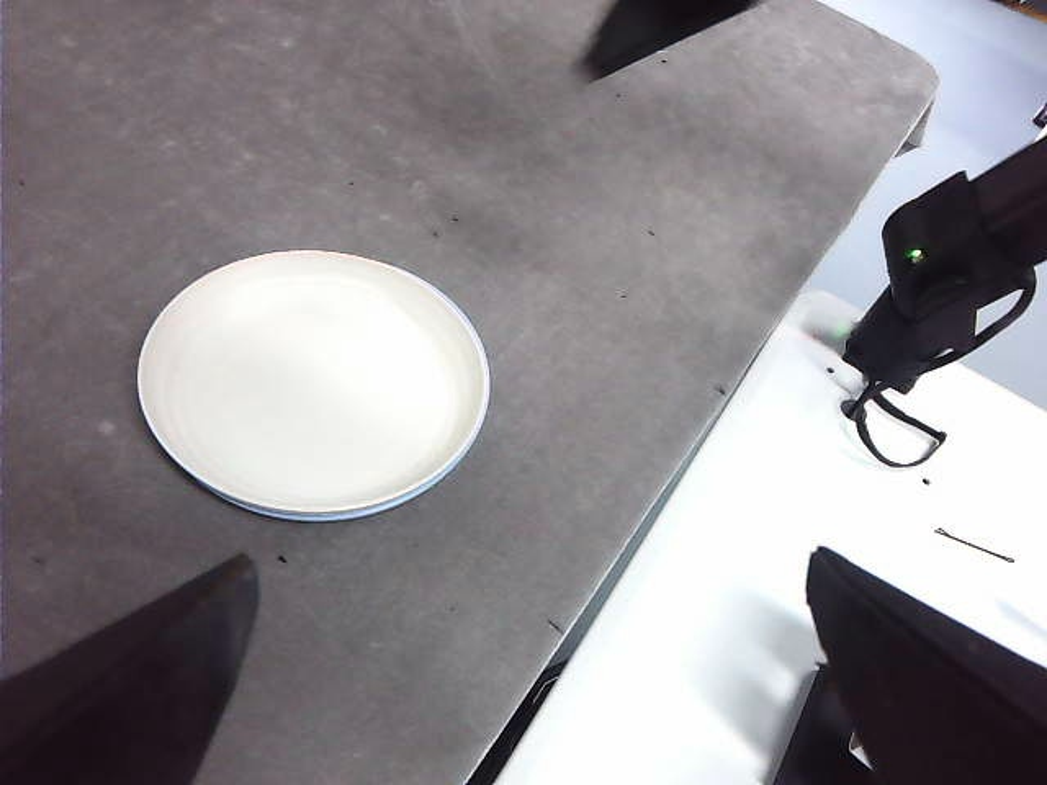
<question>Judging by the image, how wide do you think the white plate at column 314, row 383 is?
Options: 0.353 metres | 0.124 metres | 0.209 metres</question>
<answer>0.209 metres</answer>
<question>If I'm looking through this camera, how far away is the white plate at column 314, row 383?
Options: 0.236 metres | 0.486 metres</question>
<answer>0.486 metres</answer>
